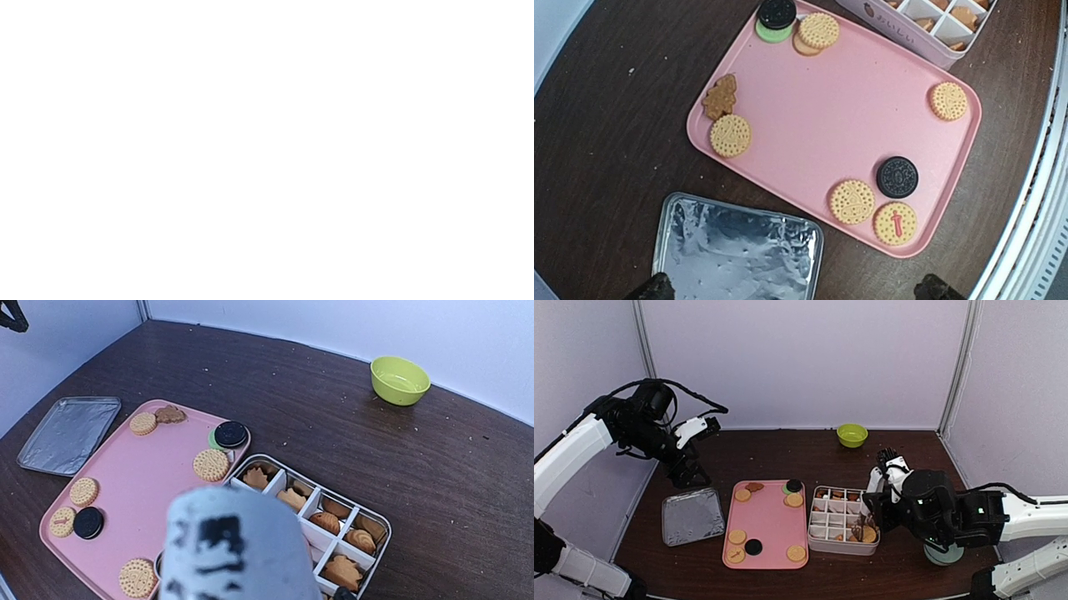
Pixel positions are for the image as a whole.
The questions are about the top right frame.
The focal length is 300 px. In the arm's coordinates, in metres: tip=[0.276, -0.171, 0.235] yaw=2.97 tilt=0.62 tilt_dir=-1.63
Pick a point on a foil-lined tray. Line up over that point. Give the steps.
Foil-lined tray: pixel (740, 274)
Where the gripper would land: (811, 230)
Error right in the image ≈ -0.078 m
Error up in the image ≈ -0.053 m
Image right, in the arm's axes = (cos(yaw), sin(yaw)) = (cos(2.97), sin(2.97)) = (-0.985, 0.171)
Image up, in the arm's axes = (-sin(yaw), cos(yaw)) = (-0.171, -0.985)
Move = error right * image right + error up * image up = -0.078 * (-0.985, 0.171) + (-0.053) * (-0.171, -0.985) = (0.086, 0.039) m
Target = tip + move = (0.276, -0.171) + (0.086, 0.039) = (0.362, -0.132) m
Length of the move = sqrt(0.086^2 + 0.039^2) = 0.094 m
Already lined up (within 0.02 m)? 0.094 >= 0.02, so no
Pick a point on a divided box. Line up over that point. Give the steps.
Divided box: pixel (891, 25)
Where the gripper would land: (811, 230)
Error right in the image ≈ 0.097 m
Error up in the image ≈ 0.230 m
Image right, in the arm's axes = (cos(yaw), sin(yaw)) = (cos(2.97), sin(2.97)) = (-0.985, 0.171)
Image up, in the arm's axes = (-sin(yaw), cos(yaw)) = (-0.171, -0.985)
Move = error right * image right + error up * image up = 0.097 * (-0.985, 0.171) + 0.230 * (-0.171, -0.985) = (-0.135, -0.210) m
Target = tip + move = (0.276, -0.171) + (-0.135, -0.210) = (0.141, -0.381) m
Length of the move = sqrt((-0.135)^2 + (-0.210)^2) = 0.250 m
Already lined up (within 0.02 m)? 0.250 >= 0.02, so no
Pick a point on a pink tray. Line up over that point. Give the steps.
Pink tray: pixel (855, 123)
Where the gripper would land: (811, 230)
Error right in the image ≈ 0.050 m
Error up in the image ≈ 0.117 m
Image right, in the arm's axes = (cos(yaw), sin(yaw)) = (cos(2.97), sin(2.97)) = (-0.985, 0.171)
Image up, in the arm's axes = (-sin(yaw), cos(yaw)) = (-0.171, -0.985)
Move = error right * image right + error up * image up = 0.050 * (-0.985, 0.171) + 0.117 * (-0.171, -0.985) = (-0.069, -0.107) m
Target = tip + move = (0.276, -0.171) + (-0.069, -0.107) = (0.207, -0.278) m
Length of the move = sqrt((-0.069)^2 + (-0.107)^2) = 0.127 m
Already lined up (within 0.02 m)? 0.127 >= 0.02, so no
